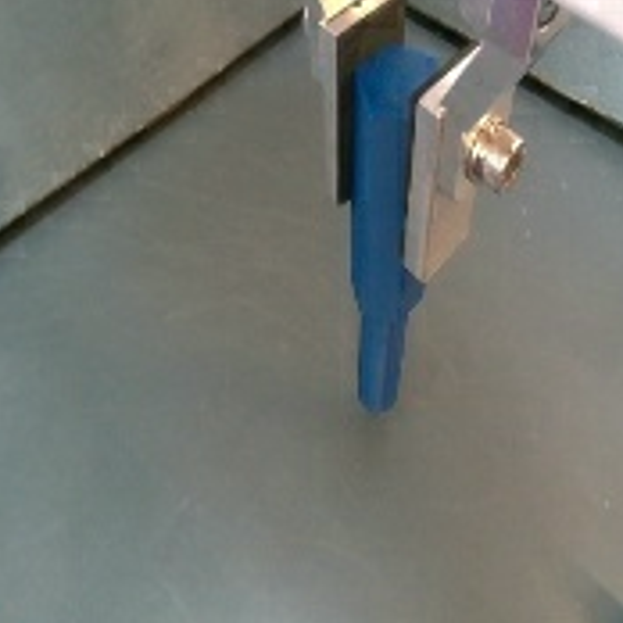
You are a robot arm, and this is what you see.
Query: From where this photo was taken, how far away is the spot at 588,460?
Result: 19.6 cm
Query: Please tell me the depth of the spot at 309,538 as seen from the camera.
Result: 19.2 cm
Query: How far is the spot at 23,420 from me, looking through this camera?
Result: 22.5 cm
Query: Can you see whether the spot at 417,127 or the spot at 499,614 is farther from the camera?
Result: the spot at 499,614
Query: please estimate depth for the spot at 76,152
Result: 28.5 cm
